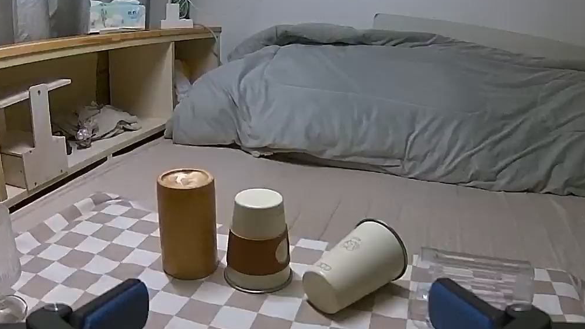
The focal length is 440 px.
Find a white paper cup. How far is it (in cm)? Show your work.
Position in the image: (368, 257)
Endpoints: (315, 306), (397, 234)
Span in pixels = √((397 - 315)² + (306 - 234)²) = 109 px
Real span ≈ 12.3 cm
Depth = focal length × real span / span in pixels = 440 × 12.3 / 109 = 49.7 cm
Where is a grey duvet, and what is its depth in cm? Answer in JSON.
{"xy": [414, 104], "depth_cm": 112.9}
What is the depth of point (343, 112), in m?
1.137
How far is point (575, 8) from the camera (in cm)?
120.4
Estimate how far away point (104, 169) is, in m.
0.957
